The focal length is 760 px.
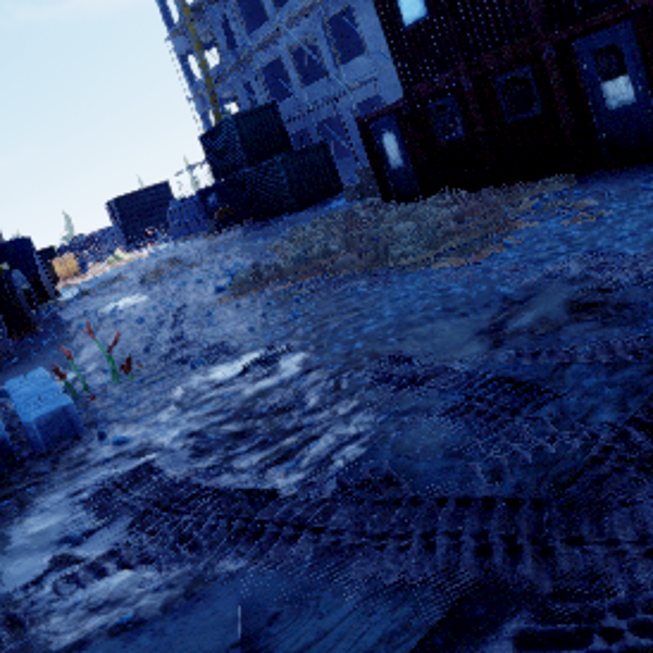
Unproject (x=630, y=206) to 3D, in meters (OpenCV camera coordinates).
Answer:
(4.01, -1.60, 10.05)

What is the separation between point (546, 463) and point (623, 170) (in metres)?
10.3

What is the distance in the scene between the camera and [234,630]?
370 centimetres

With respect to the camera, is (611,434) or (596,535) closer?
(596,535)

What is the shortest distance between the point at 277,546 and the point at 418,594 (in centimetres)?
103

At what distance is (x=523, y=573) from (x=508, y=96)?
13.4 m

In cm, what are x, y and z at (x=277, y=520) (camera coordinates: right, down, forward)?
(-30, 117, 466)

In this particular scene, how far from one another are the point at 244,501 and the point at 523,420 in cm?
191

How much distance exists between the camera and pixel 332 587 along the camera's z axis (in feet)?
12.5

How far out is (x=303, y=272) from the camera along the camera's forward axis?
47.3 feet

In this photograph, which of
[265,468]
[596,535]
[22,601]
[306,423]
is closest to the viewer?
[596,535]

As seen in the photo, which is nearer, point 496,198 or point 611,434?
point 611,434

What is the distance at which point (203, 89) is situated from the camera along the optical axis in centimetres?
4615

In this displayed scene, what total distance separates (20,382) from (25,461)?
325 centimetres

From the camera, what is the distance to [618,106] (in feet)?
42.7

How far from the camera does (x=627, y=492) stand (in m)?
3.86

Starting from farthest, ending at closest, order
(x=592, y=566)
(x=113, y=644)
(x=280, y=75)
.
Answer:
(x=280, y=75), (x=113, y=644), (x=592, y=566)

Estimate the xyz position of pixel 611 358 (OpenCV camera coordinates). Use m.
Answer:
(2.12, 0.23, 5.69)

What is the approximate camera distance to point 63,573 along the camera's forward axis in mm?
5221

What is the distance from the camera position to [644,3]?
1177cm

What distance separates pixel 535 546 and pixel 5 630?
3.17m

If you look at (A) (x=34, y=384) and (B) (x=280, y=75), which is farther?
(B) (x=280, y=75)

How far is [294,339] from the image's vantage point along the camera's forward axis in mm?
9419
